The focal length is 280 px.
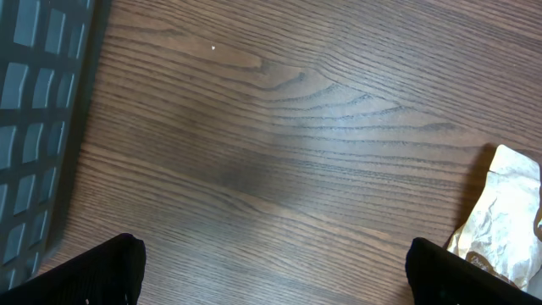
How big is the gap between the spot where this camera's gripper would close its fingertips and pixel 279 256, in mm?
191

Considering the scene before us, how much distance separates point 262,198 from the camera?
26.5cm

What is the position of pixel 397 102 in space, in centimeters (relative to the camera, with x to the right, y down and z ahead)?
(11.5, -4.7, 25.3)

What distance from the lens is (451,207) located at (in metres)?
0.267

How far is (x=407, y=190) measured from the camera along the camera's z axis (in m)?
0.264

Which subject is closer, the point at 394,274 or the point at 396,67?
the point at 396,67

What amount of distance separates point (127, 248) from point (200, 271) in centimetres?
20.7

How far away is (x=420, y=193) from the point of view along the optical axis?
265mm

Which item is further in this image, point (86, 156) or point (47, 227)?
point (86, 156)

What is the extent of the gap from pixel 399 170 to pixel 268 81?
0.489 ft

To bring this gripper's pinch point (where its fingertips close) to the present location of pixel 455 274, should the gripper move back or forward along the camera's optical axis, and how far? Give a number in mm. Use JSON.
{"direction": "back", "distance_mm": 24}

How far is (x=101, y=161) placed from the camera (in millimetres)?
258

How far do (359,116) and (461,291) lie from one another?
200 mm

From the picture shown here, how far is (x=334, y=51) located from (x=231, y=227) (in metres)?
0.191

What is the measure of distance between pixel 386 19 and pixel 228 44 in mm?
143

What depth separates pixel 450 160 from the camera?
26.1 centimetres

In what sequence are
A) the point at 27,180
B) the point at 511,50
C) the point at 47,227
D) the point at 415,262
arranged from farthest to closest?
1. the point at 511,50
2. the point at 47,227
3. the point at 27,180
4. the point at 415,262

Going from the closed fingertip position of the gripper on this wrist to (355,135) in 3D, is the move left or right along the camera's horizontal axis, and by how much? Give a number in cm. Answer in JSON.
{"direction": "right", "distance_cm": 7.8}

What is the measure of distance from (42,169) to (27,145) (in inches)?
1.21

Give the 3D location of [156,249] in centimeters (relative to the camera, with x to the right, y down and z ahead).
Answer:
(-11.5, 9.5, 27.1)

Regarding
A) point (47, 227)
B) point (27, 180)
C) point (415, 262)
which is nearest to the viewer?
point (415, 262)

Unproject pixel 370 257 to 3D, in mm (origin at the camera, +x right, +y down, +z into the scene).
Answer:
(98, 105, 274)

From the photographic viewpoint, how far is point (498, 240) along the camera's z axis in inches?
9.91

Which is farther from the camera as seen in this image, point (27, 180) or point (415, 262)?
point (27, 180)

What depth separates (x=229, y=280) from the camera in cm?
27.6

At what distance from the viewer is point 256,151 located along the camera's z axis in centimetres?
25.8

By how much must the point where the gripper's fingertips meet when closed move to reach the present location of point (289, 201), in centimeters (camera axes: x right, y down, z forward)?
(1.7, 1.2, 17.0)
